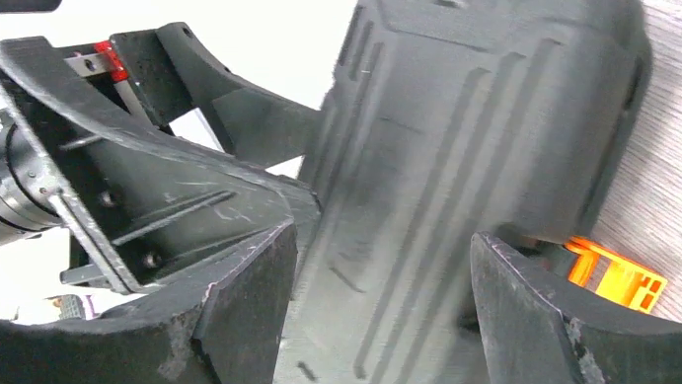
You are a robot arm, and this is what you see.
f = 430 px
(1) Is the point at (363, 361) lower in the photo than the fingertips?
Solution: Yes.
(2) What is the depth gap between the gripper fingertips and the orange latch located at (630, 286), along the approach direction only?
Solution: Approximately 0.8 cm.
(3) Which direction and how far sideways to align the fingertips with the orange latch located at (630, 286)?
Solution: Just about 11.4 cm right.
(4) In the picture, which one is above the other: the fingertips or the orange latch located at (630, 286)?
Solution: In the picture, the fingertips are above the orange latch located at (630, 286).
